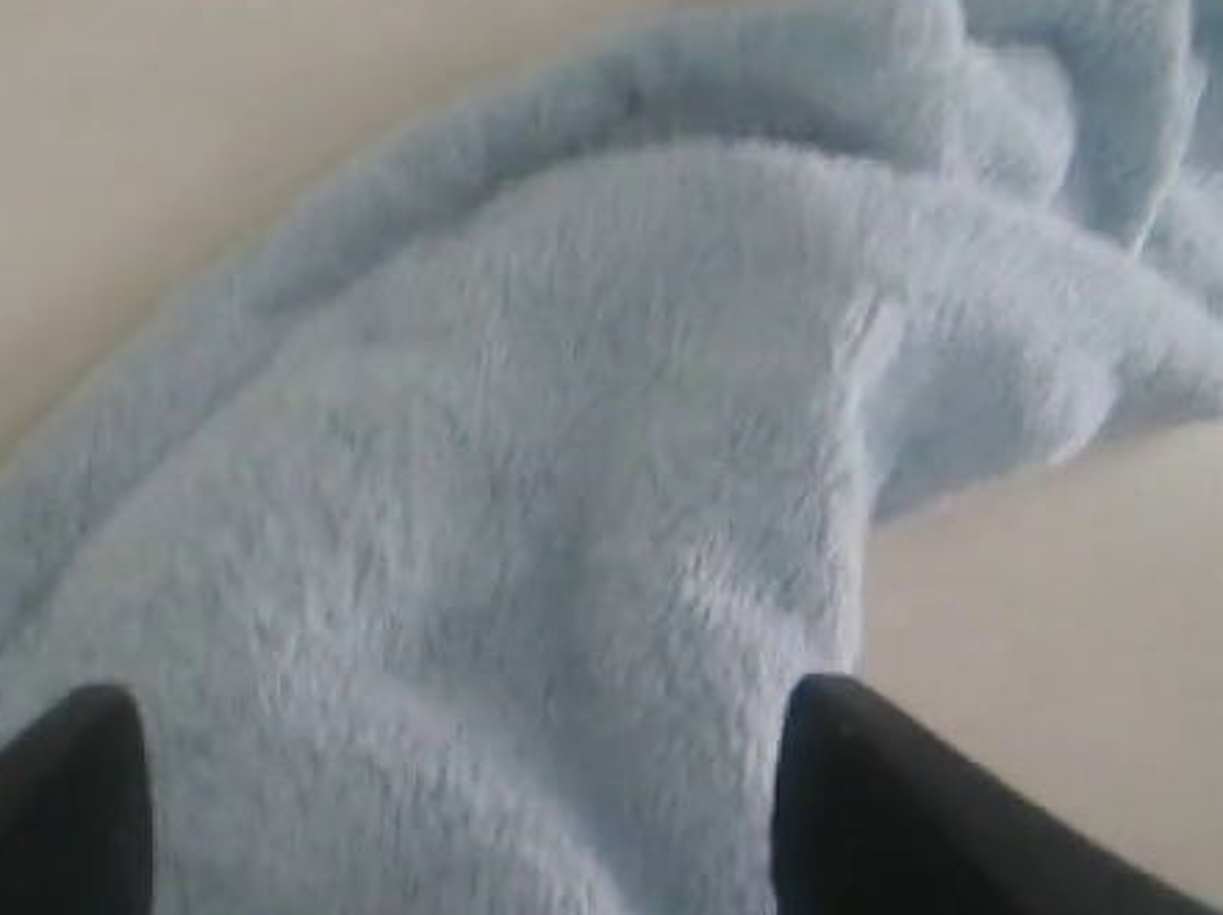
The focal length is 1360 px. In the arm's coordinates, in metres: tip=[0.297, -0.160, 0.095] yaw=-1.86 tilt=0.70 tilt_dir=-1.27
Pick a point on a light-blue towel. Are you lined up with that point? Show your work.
Light-blue towel: at (453, 525)
Spot straight below the gripper: (68, 694)
Gap right in the picture ≈ 0.046 m
Gap up in the picture ≈ 0.025 m
Picture right, in the arm's axes = (cos(yaw), sin(yaw)) = (cos(-1.86), sin(-1.86)) = (-0.285, -0.958)
Picture up, in the arm's axes = (-sin(yaw), cos(yaw)) = (0.958, -0.285)
Move = gap right * picture right + gap up * picture up = 0.046 * (-0.285, -0.958) + 0.025 * (0.958, -0.285) = (0.011, -0.051) m
Target = tip + move = (0.297, -0.160) + (0.011, -0.051) = (0.308, -0.211) m
Distance to move = sqrt(0.011^2 + (-0.051)^2) = 0.052 m
Lined up (within 0.02 m)? 0.052 >= 0.02, so no
